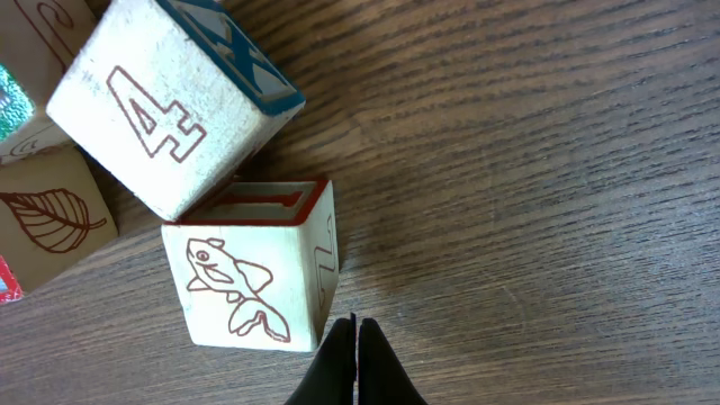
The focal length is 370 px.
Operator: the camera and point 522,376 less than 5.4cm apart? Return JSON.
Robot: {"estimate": false}
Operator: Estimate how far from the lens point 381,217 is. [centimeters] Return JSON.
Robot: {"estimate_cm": 9.7}
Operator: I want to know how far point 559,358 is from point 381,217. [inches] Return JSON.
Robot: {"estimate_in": 2.7}
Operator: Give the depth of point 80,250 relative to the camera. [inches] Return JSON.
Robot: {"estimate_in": 3.8}
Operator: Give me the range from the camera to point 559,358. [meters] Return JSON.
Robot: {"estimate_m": 0.108}
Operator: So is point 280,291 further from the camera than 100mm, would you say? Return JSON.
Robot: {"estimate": false}
